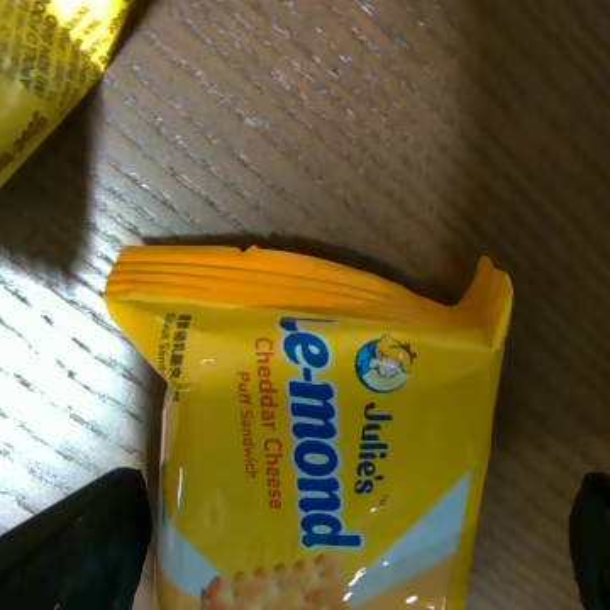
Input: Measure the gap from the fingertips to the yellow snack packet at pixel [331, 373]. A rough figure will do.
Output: 3 centimeters
